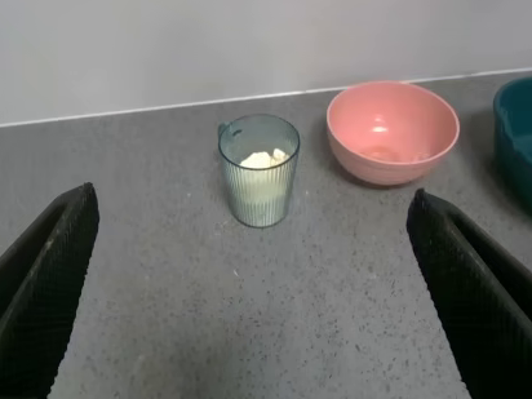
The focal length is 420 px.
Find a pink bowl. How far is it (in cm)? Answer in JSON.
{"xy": [393, 131], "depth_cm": 53.7}
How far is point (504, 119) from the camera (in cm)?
44.9
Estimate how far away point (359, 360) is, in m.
0.392
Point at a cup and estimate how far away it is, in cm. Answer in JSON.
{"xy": [260, 171], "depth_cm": 40.7}
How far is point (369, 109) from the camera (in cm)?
53.1
